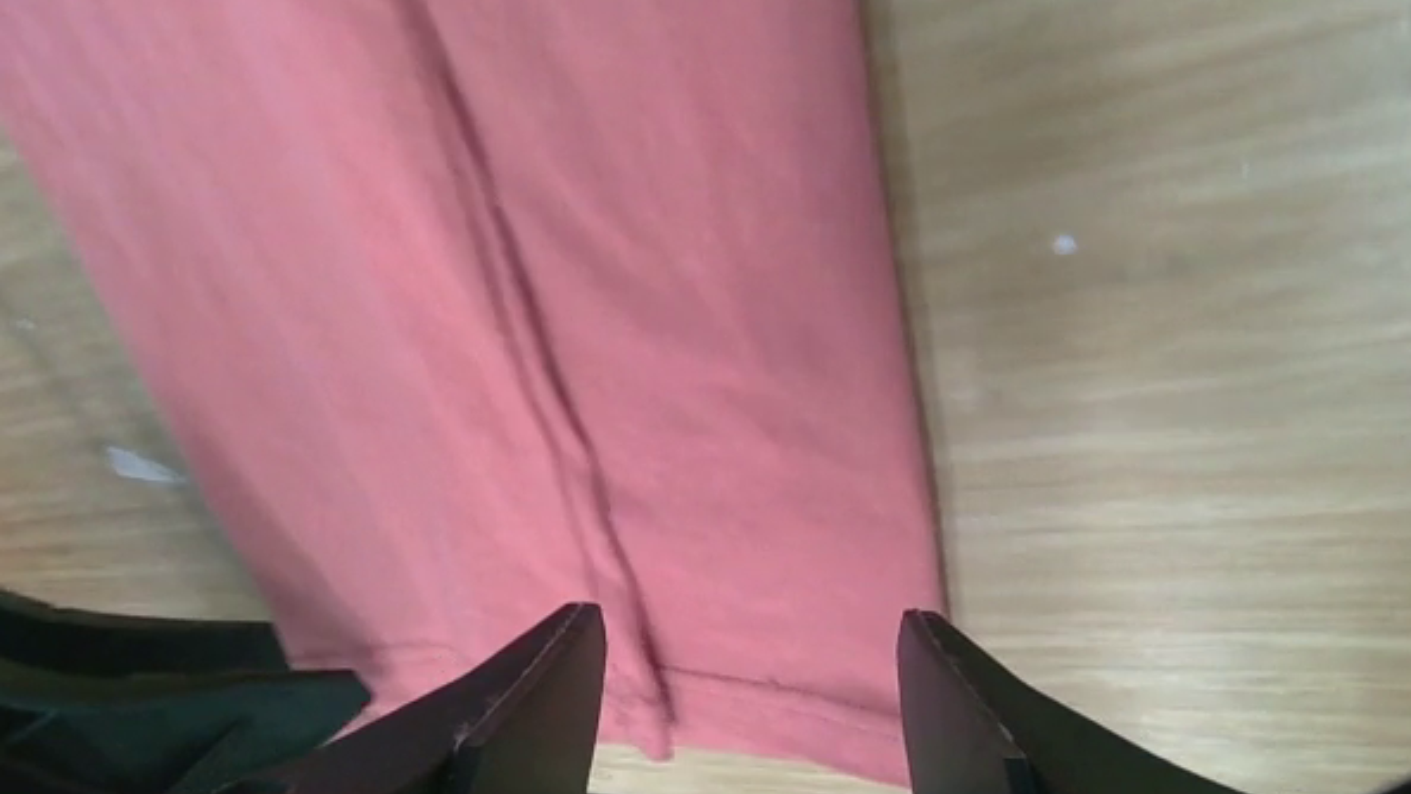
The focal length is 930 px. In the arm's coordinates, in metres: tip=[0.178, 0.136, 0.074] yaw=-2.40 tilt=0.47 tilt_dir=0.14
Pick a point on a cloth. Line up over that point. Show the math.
Cloth: at (483, 248)
Going straight down, the gripper lands at: (874, 427)
Error right in the picture ≈ -0.095 m
Error up in the picture ≈ 0.026 m
Picture right, in the arm's axes = (cos(yaw), sin(yaw)) = (cos(-2.40), sin(-2.40)) = (-0.737, -0.675)
Picture up, in the arm's axes = (-sin(yaw), cos(yaw)) = (0.675, -0.737)
Move = error right × picture right + error up × picture up = -0.095 × (-0.737, -0.675) + 0.026 × (0.675, -0.737) = (0.088, 0.045) m
Target = tip + move = (0.178, 0.136) + (0.088, 0.045) = (0.266, 0.181) m
Length of the move = √(0.088² + 0.045²) = 0.099 m
Already lined up (within 0.02 m)? 0.099 ≥ 0.02, so no
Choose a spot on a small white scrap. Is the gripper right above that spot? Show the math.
Small white scrap: at (129, 464)
Going straight down, the gripper lands at: (874, 427)
Error right in the picture ≈ -0.263 m
Error up in the picture ≈ -0.074 m
Picture right, in the arm's axes = (cos(yaw), sin(yaw)) = (cos(-2.40), sin(-2.40)) = (-0.737, -0.675)
Picture up, in the arm's axes = (-sin(yaw), cos(yaw)) = (0.675, -0.737)
Move = error right × picture right + error up × picture up = -0.263 × (-0.737, -0.675) + (-0.074) × (0.675, -0.737) = (0.144, 0.232) m
Target = tip + move = (0.178, 0.136) + (0.144, 0.232) = (0.322, 0.368) m
Length of the move = √(0.144² + 0.232²) = 0.273 m
Lined up (within 0.02 m)? 0.273 ≥ 0.02, so no
